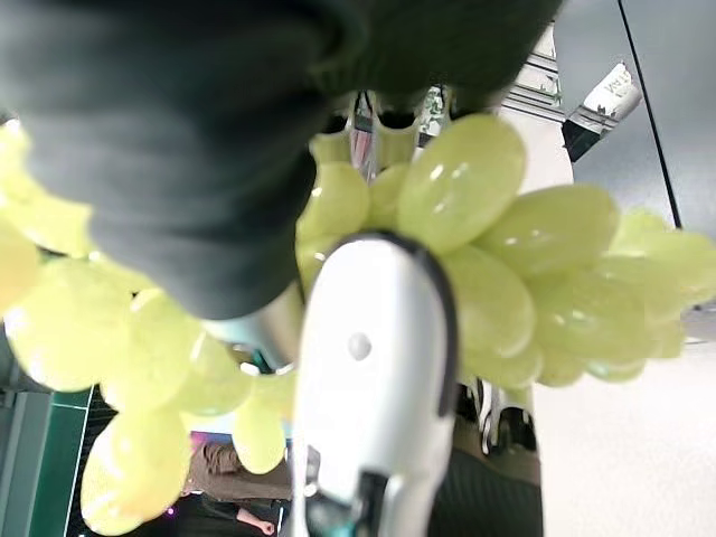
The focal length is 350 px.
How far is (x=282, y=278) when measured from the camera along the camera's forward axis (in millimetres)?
72

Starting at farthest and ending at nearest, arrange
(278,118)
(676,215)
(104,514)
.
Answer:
(676,215) > (104,514) > (278,118)

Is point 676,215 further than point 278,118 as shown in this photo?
Yes

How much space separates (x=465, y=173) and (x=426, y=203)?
10 mm

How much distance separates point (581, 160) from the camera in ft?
1.861

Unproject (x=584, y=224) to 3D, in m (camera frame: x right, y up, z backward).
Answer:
(0.058, 0.015, -0.085)

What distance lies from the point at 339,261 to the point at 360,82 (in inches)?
1.33

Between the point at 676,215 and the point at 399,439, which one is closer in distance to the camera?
the point at 399,439

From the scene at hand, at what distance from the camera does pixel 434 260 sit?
0.074m

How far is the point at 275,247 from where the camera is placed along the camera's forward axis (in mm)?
65

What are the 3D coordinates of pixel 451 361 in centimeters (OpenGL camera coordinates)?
(2.2, -1.5, -7.1)

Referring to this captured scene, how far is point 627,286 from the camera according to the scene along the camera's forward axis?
0.298 feet

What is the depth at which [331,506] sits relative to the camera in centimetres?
7.5

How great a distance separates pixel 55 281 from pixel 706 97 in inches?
24.45

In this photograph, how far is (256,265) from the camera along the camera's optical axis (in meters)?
0.065

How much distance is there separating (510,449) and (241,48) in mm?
123

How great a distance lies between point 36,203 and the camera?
85 mm

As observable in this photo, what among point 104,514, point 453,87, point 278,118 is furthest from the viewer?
point 104,514

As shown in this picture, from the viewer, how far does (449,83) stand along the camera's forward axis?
70mm

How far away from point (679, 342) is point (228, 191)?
0.132m

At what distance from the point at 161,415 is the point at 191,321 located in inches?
1.20

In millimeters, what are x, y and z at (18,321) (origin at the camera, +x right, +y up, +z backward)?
(-78, -9, -85)

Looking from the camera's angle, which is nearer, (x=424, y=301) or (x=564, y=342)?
(x=424, y=301)
